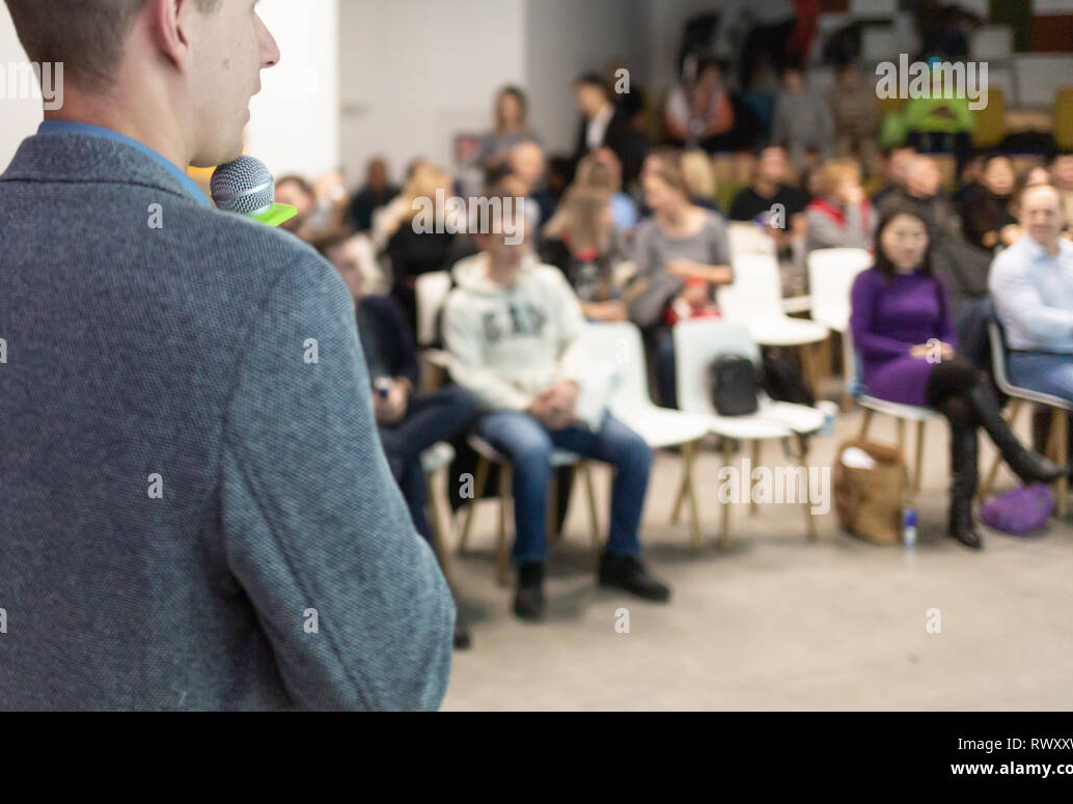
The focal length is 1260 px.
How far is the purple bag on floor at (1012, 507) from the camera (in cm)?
413.3
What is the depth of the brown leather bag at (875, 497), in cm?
444.9
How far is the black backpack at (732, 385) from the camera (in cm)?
453.9
